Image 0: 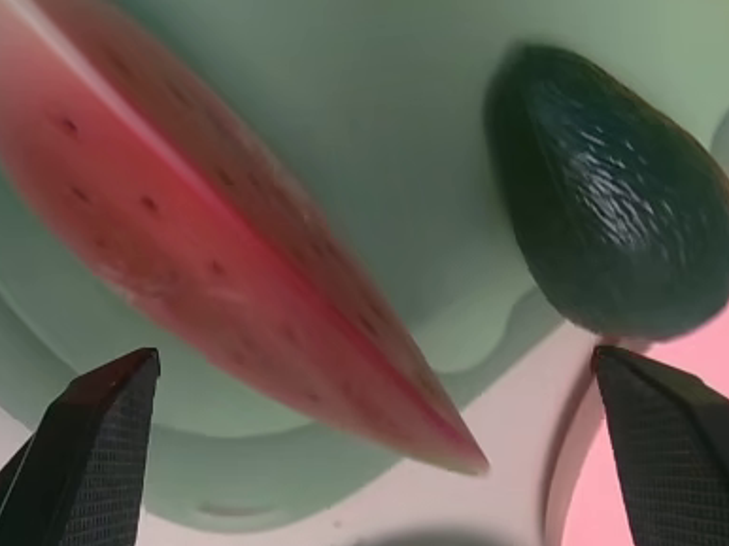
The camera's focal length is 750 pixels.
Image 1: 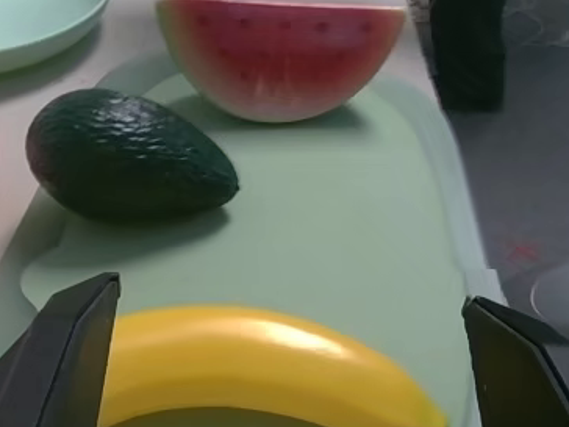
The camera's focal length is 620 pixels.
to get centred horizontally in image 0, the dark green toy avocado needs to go left.
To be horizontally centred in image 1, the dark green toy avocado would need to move right.
